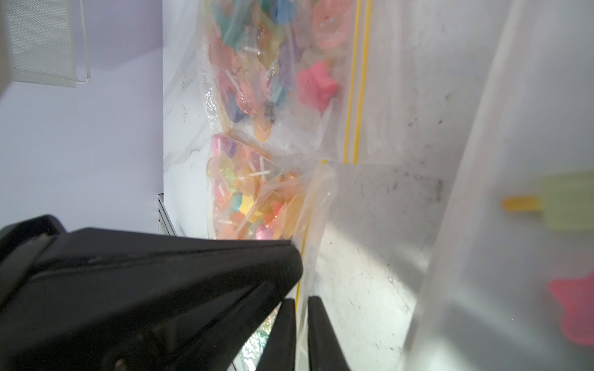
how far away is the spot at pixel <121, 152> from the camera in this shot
49.6 centimeters
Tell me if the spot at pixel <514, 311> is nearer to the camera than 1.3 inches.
Nope
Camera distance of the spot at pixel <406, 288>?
10.1 centimeters
